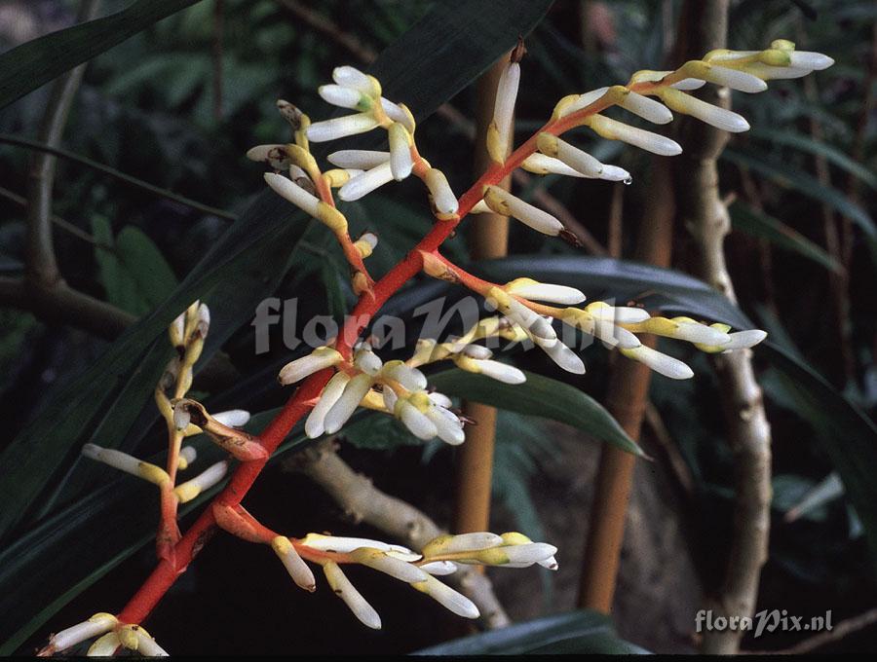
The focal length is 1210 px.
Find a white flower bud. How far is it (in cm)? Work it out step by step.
Location: (349, 544)
Endpoints: (301, 540), (419, 555)
Size in the image = sqrt((419 - 301)**2 + (555 - 540)**2) = 119 px
True size ~ 2.5 cm
Distance from the camera = focal length * true size / size in the image = 1210 * 2.5 / 119 = 25.4 cm
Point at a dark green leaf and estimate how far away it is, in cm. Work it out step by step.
Location: (622, 284)
Endpoints: (479, 263), (750, 321)
Size in the image = sqrt((750 - 479)**2 + (321 - 263)**2) = 277 px
True size ~ 8.2 cm
Distance from the camera = focal length * true size / size in the image = 1210 * 8.2 / 277 = 35.8 cm
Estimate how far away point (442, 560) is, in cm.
26.0
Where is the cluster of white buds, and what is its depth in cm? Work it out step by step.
Location: (641, 107)
Endpoints: (472, 209), (822, 55)
Size in the image = sqrt((822 - 472)**2 + (209 - 55)**2) = 382 px
True size ~ 7.8 cm
Distance from the camera = focal length * true size / size in the image = 1210 * 7.8 / 382 = 24.7 cm
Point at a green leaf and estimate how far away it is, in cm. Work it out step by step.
Location: (542, 639)
Endpoints: (415, 652), (645, 650)
Size in the image = sqrt((645 - 415)**2 + (652 - 650)**2) = 230 px
True size ~ 6.8 cm
Distance from the camera = focal length * true size / size in the image = 1210 * 6.8 / 230 = 35.8 cm
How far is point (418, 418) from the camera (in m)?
0.232
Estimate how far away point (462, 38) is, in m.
0.305
